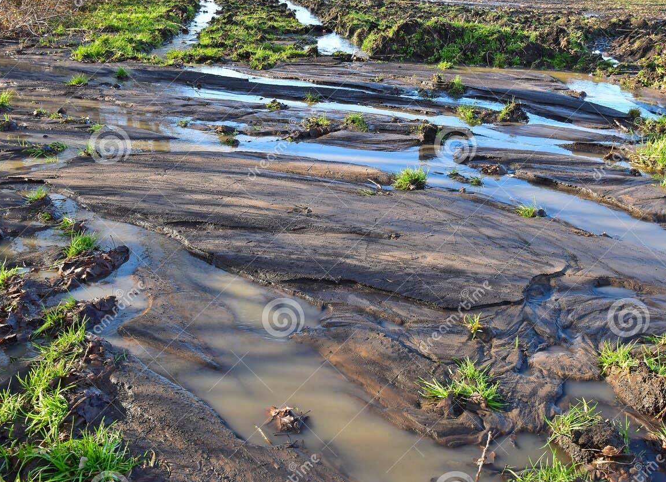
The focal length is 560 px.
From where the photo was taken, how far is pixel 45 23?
1572cm

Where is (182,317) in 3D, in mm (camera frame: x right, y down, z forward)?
(-1215, 617, 4591)

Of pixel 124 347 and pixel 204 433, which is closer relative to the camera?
pixel 204 433

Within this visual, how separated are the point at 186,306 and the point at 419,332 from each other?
1951 millimetres

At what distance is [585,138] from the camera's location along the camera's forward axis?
10.1m

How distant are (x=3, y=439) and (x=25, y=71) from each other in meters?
12.1

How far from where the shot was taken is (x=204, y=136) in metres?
9.71

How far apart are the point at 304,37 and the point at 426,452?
2052 cm

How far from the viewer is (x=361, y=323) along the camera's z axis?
4533mm

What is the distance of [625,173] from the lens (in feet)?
27.1

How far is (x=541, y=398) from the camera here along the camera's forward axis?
3.80 metres

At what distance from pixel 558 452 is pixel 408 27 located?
56.8 feet

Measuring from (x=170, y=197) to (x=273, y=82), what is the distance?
25.8 feet

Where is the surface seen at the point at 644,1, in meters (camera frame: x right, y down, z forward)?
(20.36, -15.63, 35.09)

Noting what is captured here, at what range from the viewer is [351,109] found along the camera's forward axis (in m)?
11.8

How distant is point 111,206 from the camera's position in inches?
257

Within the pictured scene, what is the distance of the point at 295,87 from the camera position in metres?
13.3

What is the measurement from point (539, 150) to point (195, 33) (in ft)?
56.3

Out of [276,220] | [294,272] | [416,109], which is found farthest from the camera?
[416,109]

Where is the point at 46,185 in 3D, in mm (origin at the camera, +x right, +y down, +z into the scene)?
(-3469, -671, 7018)

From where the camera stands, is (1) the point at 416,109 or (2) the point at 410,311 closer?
(2) the point at 410,311

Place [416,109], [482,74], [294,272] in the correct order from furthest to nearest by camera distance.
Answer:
[482,74] > [416,109] > [294,272]

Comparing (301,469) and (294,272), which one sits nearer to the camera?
(301,469)
